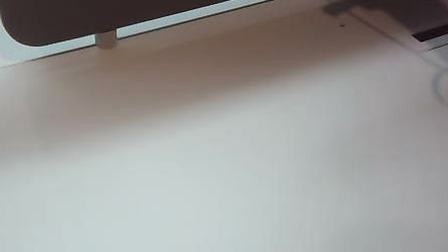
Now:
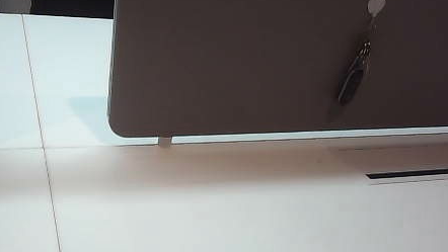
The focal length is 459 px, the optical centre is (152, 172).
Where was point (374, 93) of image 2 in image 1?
out of view
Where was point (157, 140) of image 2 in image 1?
[94, 38]
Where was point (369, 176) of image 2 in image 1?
[417, 38]
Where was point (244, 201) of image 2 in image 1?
[246, 124]
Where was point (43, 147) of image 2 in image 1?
out of view
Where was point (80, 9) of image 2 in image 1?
out of view
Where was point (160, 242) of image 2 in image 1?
[126, 238]
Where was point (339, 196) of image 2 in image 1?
[383, 82]
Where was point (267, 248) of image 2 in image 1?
[298, 208]
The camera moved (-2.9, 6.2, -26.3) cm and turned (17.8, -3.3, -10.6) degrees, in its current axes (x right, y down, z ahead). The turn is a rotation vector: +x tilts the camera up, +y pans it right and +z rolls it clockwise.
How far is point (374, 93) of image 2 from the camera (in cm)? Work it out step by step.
In image 1: out of view, so can't triangulate
Estimated depth ~ 82.8 cm
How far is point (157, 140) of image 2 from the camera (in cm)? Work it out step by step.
In image 1: (94, 38)
Lens distortion: small
Without the rotation = (94, 38) rotated by (-17.8, 3.3, 10.6) degrees = (134, 178)
Parallax in y = 178 - 140 = 38 px
Pixels from centre = 178 - 172 = 6 px
Depth = (focal length * move down - pixels from centre * move ahead) / parallax = (459 * 6.2 - 6 * (-26.3)) / 38 = (2845.8 - (-157.8)) / 38 = 3003.6 / 38 = 79.0 cm
